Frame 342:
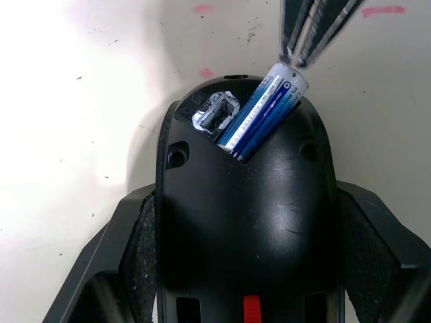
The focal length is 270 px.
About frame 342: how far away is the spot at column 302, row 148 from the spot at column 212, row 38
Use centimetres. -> ~7.4cm
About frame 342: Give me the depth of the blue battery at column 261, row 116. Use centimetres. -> ~8.7cm
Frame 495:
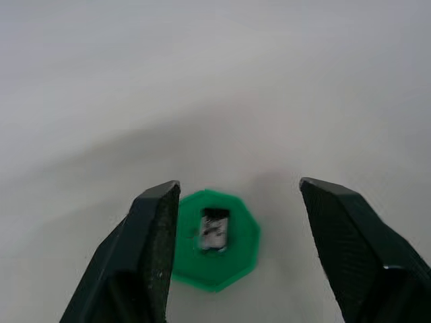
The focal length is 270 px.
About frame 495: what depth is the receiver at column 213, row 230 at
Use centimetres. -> ~12.4cm
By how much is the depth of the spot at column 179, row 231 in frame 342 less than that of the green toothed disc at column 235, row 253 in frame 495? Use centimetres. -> 4.2cm
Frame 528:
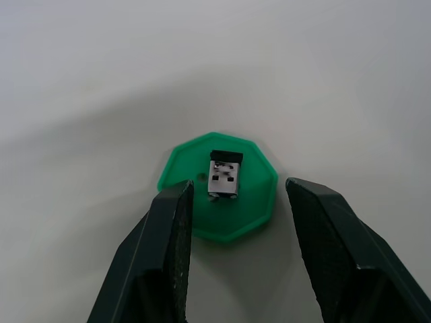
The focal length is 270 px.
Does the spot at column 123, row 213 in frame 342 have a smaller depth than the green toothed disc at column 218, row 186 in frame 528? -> Yes
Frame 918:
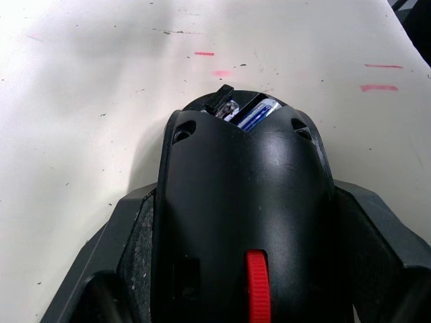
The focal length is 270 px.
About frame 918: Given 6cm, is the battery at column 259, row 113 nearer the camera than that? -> No
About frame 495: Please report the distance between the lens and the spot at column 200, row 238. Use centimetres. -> ~12.3cm
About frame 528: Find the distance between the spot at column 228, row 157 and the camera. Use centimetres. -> ~11.4cm
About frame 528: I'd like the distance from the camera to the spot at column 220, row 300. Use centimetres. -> ~9.1cm
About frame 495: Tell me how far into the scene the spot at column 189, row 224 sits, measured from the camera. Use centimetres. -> ~13.1cm
